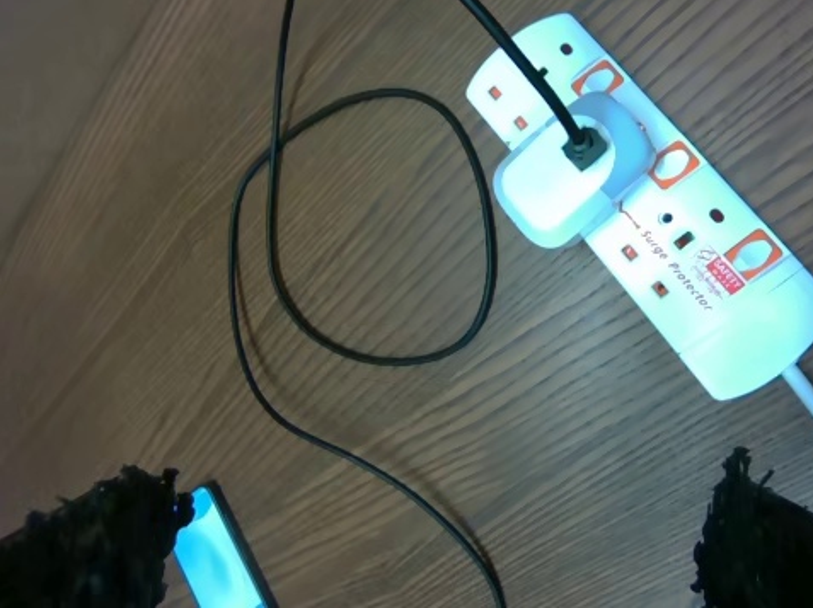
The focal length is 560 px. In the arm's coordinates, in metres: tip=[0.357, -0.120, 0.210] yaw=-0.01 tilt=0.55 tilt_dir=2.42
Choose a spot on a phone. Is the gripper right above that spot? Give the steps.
Phone: pixel (217, 562)
Going straight down, the gripper lands at: (620, 335)
Gap right in the image ≈ -0.298 m
Gap up in the image ≈ -0.199 m
Image right, in the arm's axes = (cos(yaw), sin(yaw)) = (cos(-0.01), sin(-0.01)) = (1.000, -0.010)
Image up, in the arm's axes = (-sin(yaw), cos(yaw)) = (0.010, 1.000)
Move = gap right * image right + gap up * image up = -0.298 * (1.000, -0.010) + (-0.199) * (0.010, 1.000) = (-0.300, -0.196) m
Goal = tip + move = (0.357, -0.120) + (-0.300, -0.196) = (0.057, -0.316) m
Length of the move = sqrt((-0.300)^2 + (-0.196)^2) = 0.358 m
Lined up (within 0.02 m)? 0.358 >= 0.02, so no
